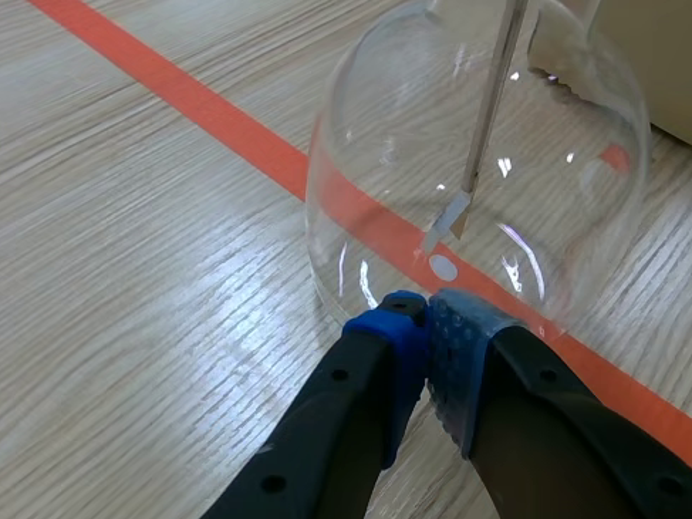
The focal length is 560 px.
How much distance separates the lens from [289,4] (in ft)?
1.028

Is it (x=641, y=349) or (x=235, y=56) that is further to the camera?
(x=235, y=56)

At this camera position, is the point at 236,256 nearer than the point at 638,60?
Yes

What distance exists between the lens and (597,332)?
18.9cm

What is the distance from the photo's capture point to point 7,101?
0.251 m

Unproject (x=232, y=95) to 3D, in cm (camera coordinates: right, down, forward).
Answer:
(-5.1, -7.4, 26.1)

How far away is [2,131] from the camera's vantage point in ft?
0.783

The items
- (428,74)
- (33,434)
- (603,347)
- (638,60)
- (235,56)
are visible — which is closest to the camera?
(428,74)

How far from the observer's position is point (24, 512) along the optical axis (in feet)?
0.484

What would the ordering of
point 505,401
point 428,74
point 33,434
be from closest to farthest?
point 505,401 < point 428,74 < point 33,434

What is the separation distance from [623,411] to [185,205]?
171 mm

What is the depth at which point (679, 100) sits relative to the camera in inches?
9.66

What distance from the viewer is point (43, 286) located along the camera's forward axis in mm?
192

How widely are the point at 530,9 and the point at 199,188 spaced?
0.496 ft

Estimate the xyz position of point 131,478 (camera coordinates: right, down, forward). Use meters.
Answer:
(-0.059, 0.060, 0.154)

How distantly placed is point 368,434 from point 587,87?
8.7 cm

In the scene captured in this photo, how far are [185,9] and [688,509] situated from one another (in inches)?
12.51

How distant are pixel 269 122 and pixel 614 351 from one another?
0.553 ft

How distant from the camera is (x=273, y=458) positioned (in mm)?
71

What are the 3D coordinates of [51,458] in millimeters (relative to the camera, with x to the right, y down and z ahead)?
(-82, 55, 157)

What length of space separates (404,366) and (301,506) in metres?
0.051

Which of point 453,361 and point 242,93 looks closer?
point 453,361

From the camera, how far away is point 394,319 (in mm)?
110
